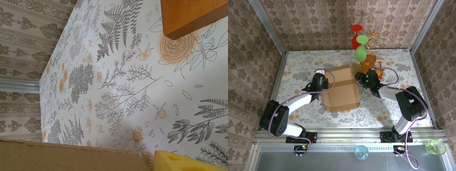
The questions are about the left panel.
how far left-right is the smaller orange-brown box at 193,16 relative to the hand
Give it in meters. Right 0.069 m.
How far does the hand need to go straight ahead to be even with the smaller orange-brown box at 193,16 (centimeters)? Approximately 8.2 cm.
